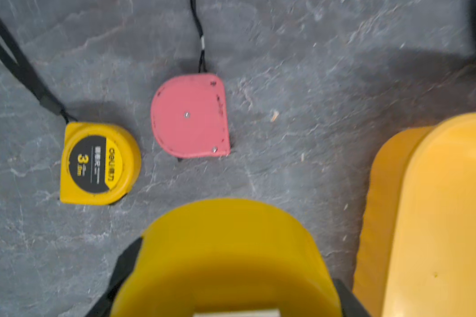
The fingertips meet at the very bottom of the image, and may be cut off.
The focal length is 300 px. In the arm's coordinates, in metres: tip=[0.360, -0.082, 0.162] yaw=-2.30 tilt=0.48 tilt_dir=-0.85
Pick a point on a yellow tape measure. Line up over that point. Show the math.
Yellow tape measure: at (221, 243)
Where the gripper would land: (224, 300)
Offset right in the image ≈ -0.002 m
Offset up in the image ≈ 0.026 m
Image right, in the arm's axes = (cos(yaw), sin(yaw)) = (cos(-2.30), sin(-2.30)) = (-0.666, -0.746)
Image up, in the arm's axes = (-sin(yaw), cos(yaw)) = (0.746, -0.666)
Move = offset right × image right + offset up × image up = -0.002 × (-0.666, -0.746) + 0.026 × (0.746, -0.666) = (0.021, -0.016) m
New position = tip + move = (0.360, -0.082) + (0.021, -0.016) = (0.381, -0.098) m
Length of the move = √(0.021² + (-0.016)²) = 0.026 m
Lined up before the move (within 0.02 m)? 0.026 ≥ 0.02, so no
